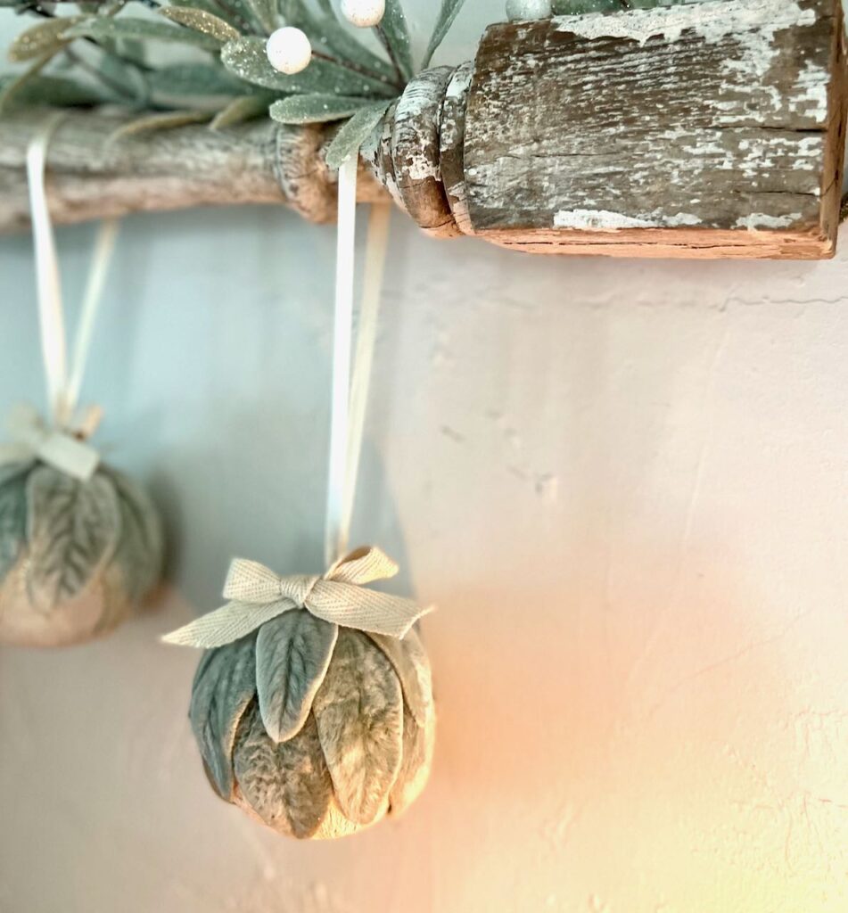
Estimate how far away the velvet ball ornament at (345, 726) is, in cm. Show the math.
Edge pixels: (191, 729), (434, 729)
Physical size: about 9.4 cm
Apparent size = 434 - 191 = 243 px
Focal length: about 900 px
Depth = focal length * physical size / apparent size = 900 * 9.4 / 243 = 34.8 cm
